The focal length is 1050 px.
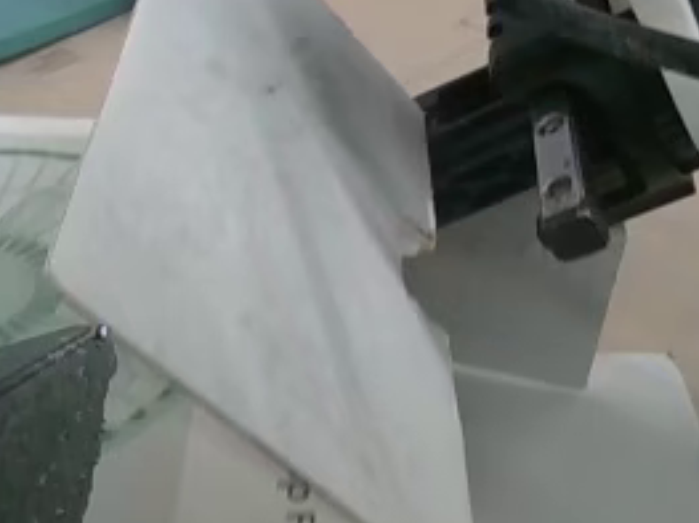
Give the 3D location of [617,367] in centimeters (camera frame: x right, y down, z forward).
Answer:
(8.3, 3.3, 32.0)

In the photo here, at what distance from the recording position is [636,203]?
0.748 feet

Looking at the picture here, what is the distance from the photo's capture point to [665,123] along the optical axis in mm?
215

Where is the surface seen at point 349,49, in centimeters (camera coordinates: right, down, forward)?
(0.0, -4.6, 23.1)

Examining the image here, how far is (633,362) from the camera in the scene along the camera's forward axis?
0.32m

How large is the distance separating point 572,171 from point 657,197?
0.04 m

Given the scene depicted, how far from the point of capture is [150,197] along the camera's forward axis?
137 mm

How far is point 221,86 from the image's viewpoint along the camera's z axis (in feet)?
0.58

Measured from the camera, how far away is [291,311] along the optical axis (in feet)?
0.50

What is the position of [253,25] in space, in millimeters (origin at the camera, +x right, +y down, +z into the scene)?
(-18, -45, 201)

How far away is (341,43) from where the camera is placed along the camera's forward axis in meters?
0.23

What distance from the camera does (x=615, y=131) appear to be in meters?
0.21

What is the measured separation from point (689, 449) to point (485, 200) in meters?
0.11

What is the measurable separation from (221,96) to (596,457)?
0.540ft

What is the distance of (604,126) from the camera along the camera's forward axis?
21.5 cm
